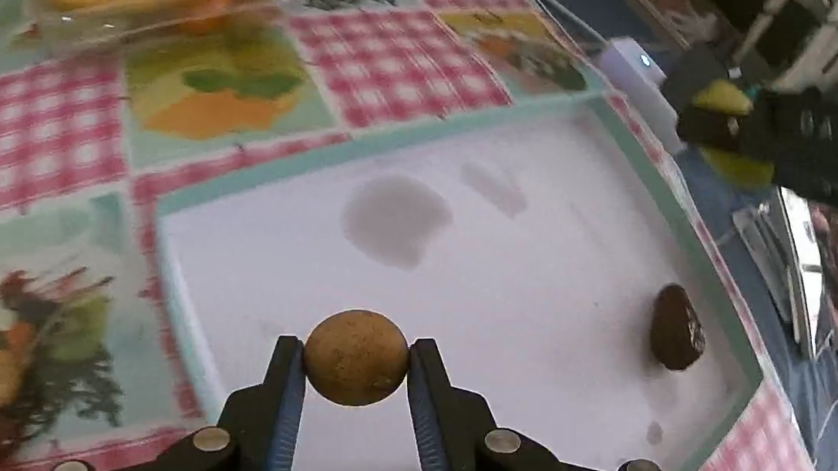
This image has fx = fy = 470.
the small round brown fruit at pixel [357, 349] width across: 25 millimetres
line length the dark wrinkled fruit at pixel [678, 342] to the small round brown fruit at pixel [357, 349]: 196 millimetres
